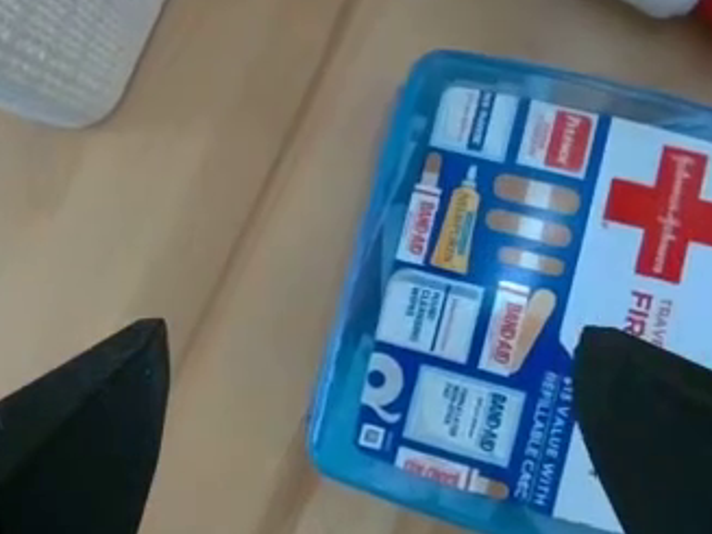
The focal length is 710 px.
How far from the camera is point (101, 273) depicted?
0.291 meters

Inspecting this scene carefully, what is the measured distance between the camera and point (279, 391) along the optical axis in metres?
0.286

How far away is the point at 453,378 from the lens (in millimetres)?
241

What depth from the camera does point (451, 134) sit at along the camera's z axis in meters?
0.241

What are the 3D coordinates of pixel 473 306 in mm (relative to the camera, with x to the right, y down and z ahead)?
(39, 13, 240)

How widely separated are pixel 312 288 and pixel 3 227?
137mm

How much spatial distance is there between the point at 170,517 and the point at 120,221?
12.3cm

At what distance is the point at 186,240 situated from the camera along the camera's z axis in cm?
29.0

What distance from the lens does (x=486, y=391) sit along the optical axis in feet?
0.786

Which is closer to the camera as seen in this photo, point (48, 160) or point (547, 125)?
point (547, 125)

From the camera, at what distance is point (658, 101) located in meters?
0.243

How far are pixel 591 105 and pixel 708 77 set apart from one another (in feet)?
0.239

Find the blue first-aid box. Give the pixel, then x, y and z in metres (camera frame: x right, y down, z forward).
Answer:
(558,308), at (0.066, 0.013, 0.239)

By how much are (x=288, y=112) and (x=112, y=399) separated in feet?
0.731

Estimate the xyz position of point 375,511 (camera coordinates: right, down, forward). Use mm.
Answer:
(7, 95, 283)

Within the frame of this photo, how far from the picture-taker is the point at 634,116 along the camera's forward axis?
0.792ft
